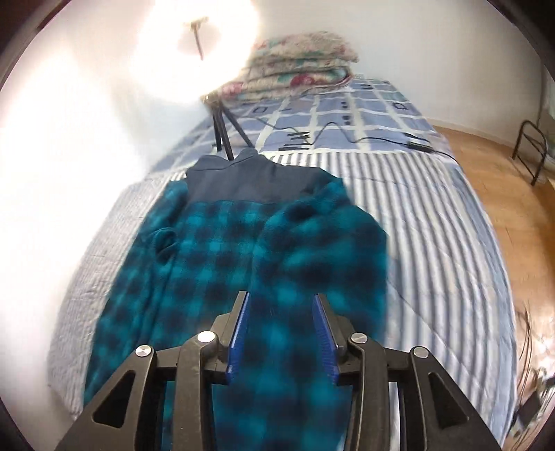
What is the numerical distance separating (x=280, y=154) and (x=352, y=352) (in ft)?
1.583

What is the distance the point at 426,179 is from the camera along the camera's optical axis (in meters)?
0.325

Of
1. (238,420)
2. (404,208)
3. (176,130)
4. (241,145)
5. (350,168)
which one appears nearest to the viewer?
(238,420)

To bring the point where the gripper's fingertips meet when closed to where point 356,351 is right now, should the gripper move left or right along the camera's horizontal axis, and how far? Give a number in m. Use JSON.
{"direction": "right", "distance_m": 0.027}

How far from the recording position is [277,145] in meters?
0.521

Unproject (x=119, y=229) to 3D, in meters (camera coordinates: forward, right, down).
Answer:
(0.433, -0.395, -0.030)

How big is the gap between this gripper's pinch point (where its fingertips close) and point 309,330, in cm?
9.4

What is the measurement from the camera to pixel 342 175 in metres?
0.375

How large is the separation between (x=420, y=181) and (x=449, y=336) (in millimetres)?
281

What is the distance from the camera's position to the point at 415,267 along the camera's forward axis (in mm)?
231

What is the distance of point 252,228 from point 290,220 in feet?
0.187

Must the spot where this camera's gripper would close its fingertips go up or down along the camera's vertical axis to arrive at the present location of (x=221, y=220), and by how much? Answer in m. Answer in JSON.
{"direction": "up", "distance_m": 0.071}

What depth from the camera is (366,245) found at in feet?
0.737

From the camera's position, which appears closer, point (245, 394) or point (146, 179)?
point (245, 394)

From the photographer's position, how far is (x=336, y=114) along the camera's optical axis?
60.5 cm

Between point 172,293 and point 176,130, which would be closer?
point 172,293

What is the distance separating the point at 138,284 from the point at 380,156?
52.1 centimetres

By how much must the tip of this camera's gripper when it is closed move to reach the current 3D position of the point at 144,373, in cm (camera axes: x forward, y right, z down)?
(-7.8, -4.5, 0.8)

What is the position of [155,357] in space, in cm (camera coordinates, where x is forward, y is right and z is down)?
(6.3, -4.6, 4.3)

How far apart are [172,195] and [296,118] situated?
48.4 cm

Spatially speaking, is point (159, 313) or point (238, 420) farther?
point (159, 313)

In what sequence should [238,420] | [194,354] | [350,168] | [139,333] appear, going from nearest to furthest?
[194,354]
[238,420]
[139,333]
[350,168]

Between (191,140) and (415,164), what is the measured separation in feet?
2.503

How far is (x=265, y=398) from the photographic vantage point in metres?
0.162

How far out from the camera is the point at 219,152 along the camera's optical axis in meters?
0.561

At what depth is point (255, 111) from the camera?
2.554ft

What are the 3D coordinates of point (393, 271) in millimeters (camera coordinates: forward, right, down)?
(237, 142, 37)
